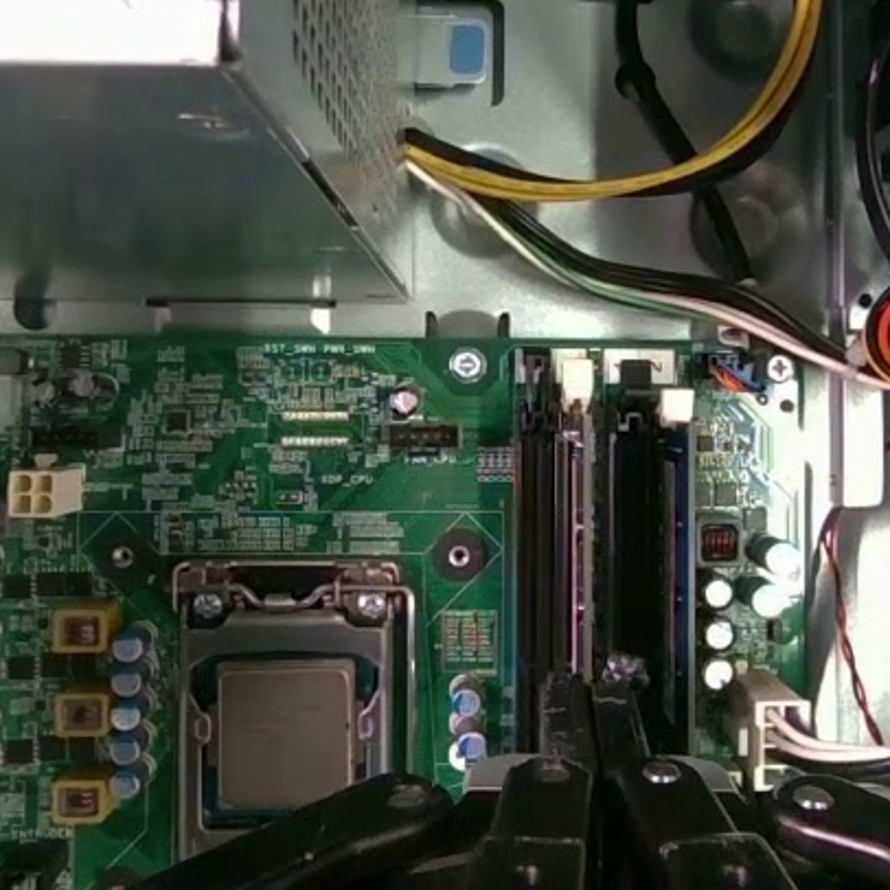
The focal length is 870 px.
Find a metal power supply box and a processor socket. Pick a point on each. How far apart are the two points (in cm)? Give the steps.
Metal power supply box: pixel (55, 55), depth ≈ 5.7 cm
Processor socket: pixel (286, 715), depth ≈ 18.9 cm
Offset in the image plane ≈ 9.8 cm
Depth offset = 18.9 - 5.7 = 13.2 cm
Distance = √(offset in the image plane² + depth offset²) = √(9.8² + 13.2²) = 16.4 cm
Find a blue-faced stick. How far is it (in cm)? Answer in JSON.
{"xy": [680, 522], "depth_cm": 17.7}
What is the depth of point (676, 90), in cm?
21.5
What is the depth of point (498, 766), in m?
0.103
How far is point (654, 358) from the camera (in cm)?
20.2
